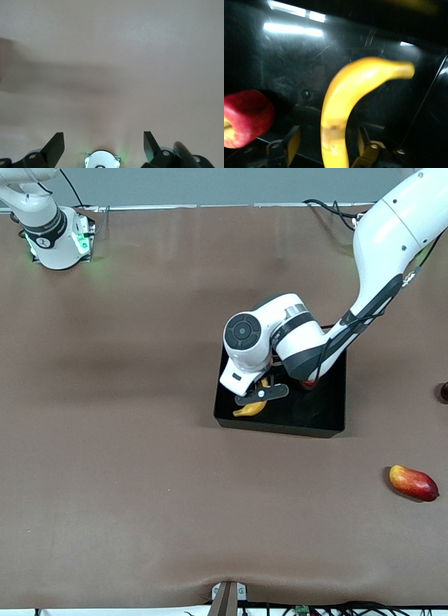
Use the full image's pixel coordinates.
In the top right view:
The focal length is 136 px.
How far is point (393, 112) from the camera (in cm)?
18.0
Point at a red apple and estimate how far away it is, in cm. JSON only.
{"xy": [245, 119], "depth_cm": 15.3}
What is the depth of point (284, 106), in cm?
20.9
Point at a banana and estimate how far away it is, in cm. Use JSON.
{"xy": [343, 101], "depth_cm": 14.7}
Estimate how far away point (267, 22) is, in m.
0.182
